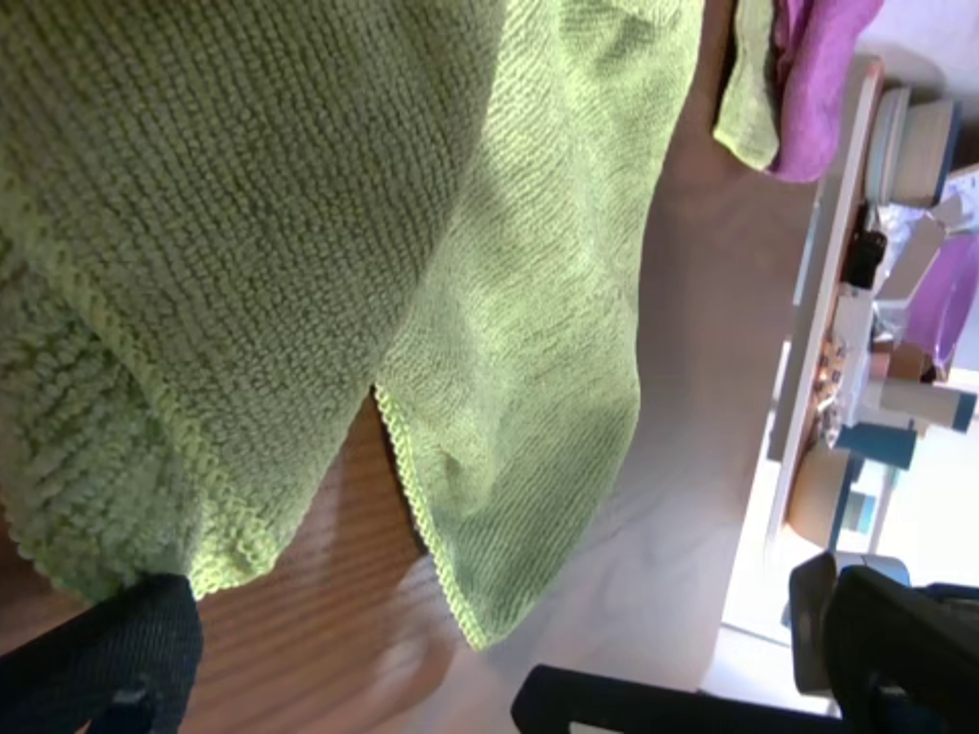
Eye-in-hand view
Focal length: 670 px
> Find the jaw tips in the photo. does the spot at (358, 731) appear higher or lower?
lower
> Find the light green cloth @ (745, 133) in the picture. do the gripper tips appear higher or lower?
lower
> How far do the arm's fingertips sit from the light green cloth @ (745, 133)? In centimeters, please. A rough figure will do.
about 35cm
